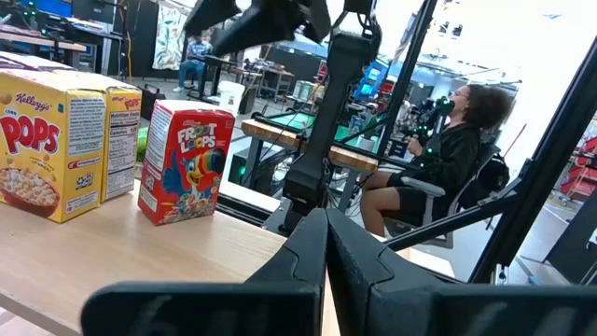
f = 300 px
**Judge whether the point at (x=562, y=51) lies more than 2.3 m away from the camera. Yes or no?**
Yes.

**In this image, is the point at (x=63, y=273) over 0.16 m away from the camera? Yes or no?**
Yes.

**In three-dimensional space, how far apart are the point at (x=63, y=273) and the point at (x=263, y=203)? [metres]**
0.531

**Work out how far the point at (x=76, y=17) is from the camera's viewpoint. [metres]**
3.422

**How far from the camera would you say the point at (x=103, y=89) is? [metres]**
0.276

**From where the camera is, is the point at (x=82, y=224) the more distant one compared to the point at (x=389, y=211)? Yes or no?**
No.

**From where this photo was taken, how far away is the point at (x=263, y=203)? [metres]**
0.753

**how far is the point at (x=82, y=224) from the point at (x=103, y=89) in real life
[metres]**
0.129

